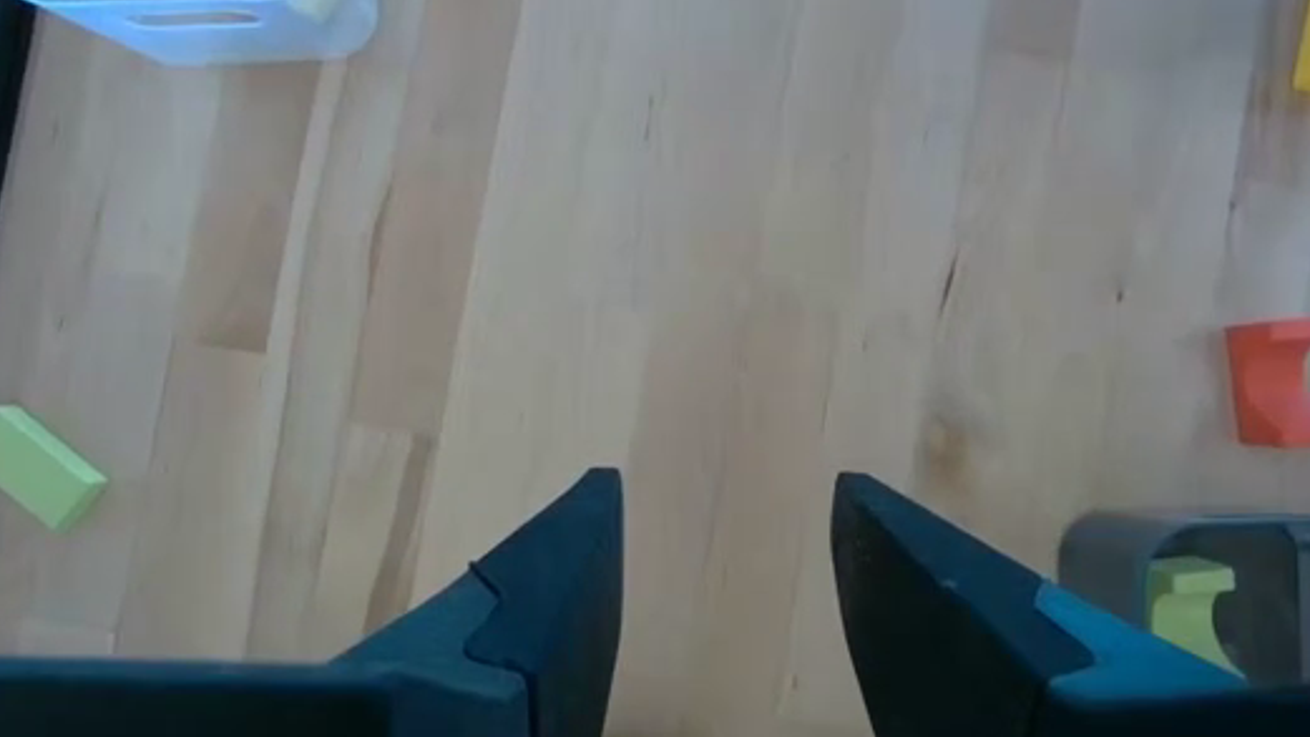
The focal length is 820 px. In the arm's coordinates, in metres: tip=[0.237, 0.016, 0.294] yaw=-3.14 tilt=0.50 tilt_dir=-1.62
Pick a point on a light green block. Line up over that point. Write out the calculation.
Light green block: at (13, 451)
Spot straight below the gripper: (662, 501)
Gap right in the picture ≈ -0.312 m
Gap up in the picture ≈ 0.023 m
Picture right, in the arm's axes = (cos(yaw), sin(yaw)) = (cos(-3.14), sin(-3.14)) = (-1.000, -0.002)
Picture up, in the arm's axes = (-sin(yaw), cos(yaw)) = (0.002, -1.000)
Move = gap right × picture right + gap up × picture up = -0.312 × (-1.000, -0.002) + 0.023 × (0.002, -1.000) = (0.312, -0.022) m
Target = tip + move = (0.237, 0.016) + (0.312, -0.022) = (0.549, -0.006) m
Distance to move = √(0.312² + (-0.022)²) = 0.313 m
Lined up already (within 0.02 m)? 0.313 ≥ 0.02, so no
